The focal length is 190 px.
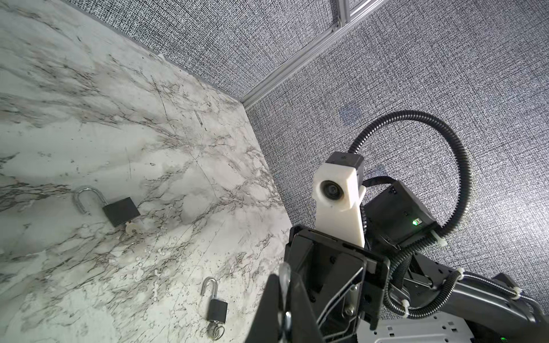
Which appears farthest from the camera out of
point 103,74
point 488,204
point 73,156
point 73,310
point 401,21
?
point 401,21

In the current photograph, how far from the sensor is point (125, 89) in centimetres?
35.1

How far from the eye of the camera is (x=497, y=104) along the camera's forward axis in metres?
0.548

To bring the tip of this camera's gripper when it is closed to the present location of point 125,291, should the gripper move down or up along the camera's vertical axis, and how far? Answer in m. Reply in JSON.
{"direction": "down", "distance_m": 0.080}

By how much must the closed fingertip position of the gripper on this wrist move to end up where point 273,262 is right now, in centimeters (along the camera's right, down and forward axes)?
(-2.4, 16.7, 42.1)

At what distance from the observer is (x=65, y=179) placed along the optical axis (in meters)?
0.230

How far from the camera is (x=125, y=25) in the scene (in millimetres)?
417

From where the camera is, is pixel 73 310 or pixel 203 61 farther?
pixel 203 61

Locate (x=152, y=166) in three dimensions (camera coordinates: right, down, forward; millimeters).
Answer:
(-227, -16, 333)

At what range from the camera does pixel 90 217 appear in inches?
9.22

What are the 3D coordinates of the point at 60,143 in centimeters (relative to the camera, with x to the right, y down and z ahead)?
(-27.8, -3.8, 24.0)

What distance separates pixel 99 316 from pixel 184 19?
56.6 centimetres

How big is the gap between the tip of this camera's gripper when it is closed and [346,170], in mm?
99

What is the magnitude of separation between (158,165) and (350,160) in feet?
1.085

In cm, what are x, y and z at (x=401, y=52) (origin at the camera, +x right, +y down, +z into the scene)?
(39.4, -38.5, 63.8)

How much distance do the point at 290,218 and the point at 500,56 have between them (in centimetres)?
79.7

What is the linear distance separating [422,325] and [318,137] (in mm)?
568

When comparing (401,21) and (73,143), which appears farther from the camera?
(401,21)

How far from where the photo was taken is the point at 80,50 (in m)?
0.311

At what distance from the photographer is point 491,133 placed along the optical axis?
554mm

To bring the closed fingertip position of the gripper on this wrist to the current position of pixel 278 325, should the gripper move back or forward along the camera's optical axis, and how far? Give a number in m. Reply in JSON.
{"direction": "back", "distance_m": 0.031}

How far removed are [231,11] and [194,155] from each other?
1.238ft

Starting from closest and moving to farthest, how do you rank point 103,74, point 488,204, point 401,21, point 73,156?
point 73,156 < point 103,74 < point 488,204 < point 401,21

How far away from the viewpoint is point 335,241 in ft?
0.620

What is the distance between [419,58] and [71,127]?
2.821 feet

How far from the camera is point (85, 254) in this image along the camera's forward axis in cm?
21.7

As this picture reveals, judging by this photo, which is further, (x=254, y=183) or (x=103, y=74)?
(x=254, y=183)
